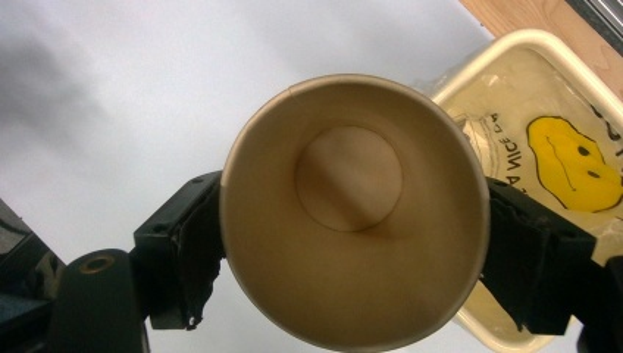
Compute the depth of pixel (325, 47) in camera coordinates. In inches, please. No need to be exact. Digits only. -> 13
Compute the depth of pixel (509, 283) in camera coordinates. In inches, please. No need to be exact. Digits only. -> 3
Compute the depth of pixel (338, 47) in camera coordinates. In inches, please. No need to be exact. Digits only. -> 13
Compute the depth of pixel (83, 165) in camera coordinates. In inches, please. No need to be exact. Digits only. -> 13
